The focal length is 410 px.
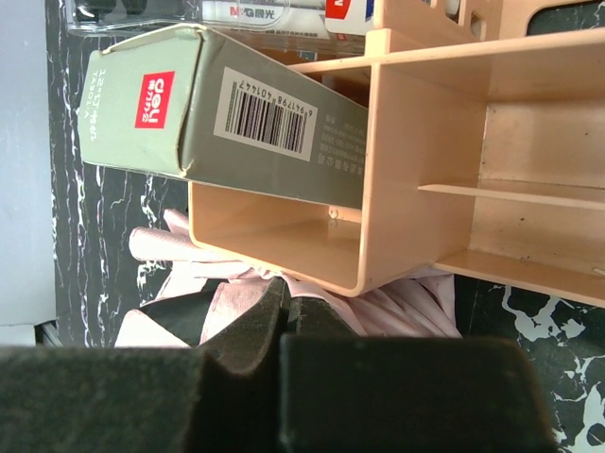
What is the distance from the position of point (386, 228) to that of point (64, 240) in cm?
53.6

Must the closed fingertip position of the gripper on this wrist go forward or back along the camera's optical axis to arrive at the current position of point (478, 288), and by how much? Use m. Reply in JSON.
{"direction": "forward", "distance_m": 0.029}

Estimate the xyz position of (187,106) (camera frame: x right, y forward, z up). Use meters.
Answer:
(-0.024, 0.088, 0.025)

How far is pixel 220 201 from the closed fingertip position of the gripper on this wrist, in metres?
0.047

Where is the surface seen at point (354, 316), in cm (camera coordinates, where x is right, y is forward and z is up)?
(2.0, 15.5, -3.4)

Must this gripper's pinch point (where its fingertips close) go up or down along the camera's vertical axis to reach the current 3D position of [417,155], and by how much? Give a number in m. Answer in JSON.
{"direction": "up", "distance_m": 0.040}

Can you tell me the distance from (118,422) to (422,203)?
113mm

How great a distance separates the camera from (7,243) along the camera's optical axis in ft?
1.909

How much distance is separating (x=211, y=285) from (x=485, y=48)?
0.453 feet

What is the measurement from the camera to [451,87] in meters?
0.126

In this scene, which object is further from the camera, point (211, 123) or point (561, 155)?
point (561, 155)

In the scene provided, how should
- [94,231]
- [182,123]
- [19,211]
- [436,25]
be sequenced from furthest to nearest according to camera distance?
[19,211] → [94,231] → [436,25] → [182,123]

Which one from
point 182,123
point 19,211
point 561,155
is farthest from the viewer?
point 19,211

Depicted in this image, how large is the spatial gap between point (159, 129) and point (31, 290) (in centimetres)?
66.4

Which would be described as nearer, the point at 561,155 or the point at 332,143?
the point at 332,143

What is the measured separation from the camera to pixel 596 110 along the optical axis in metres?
0.132

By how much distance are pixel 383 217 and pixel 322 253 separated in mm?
41

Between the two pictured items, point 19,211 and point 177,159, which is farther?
point 19,211

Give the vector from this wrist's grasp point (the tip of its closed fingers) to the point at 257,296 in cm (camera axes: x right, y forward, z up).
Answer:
(-1.5, 1.3, -0.9)

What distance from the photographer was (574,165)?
5.43 inches

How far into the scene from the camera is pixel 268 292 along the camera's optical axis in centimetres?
11.6

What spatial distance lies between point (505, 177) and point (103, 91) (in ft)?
0.453

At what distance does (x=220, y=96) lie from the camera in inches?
3.59

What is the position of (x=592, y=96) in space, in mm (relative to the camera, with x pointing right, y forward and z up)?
(93, 128, 42)

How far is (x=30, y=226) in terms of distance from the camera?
0.597m

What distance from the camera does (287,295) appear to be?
11.6 cm

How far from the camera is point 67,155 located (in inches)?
19.33
